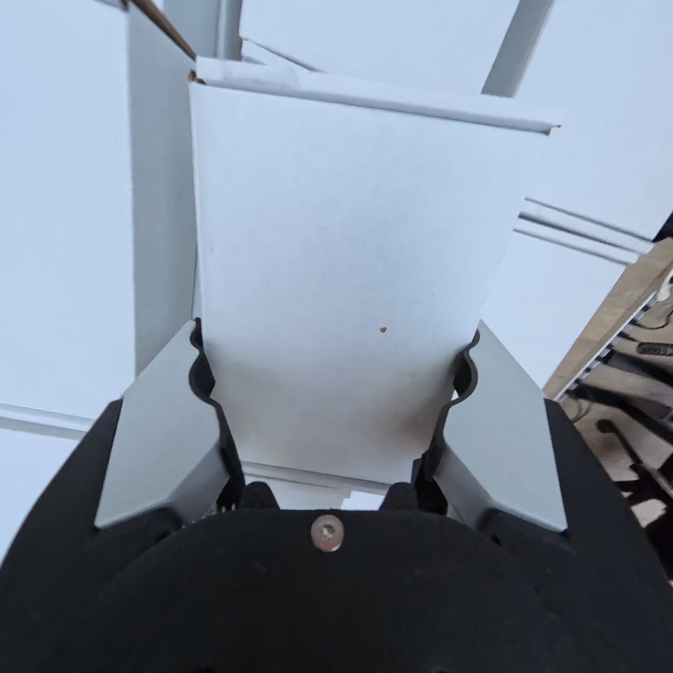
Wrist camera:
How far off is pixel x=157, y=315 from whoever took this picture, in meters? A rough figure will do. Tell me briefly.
Maybe 0.12 meters.
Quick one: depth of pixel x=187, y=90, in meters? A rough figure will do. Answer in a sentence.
I'd estimate 0.10 meters.
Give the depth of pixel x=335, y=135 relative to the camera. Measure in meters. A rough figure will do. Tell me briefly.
Maybe 0.08 meters.
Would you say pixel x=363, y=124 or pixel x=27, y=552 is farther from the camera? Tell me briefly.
Farther: pixel x=363, y=124
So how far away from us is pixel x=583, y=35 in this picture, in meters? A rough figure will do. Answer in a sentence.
The depth is 0.12 meters.
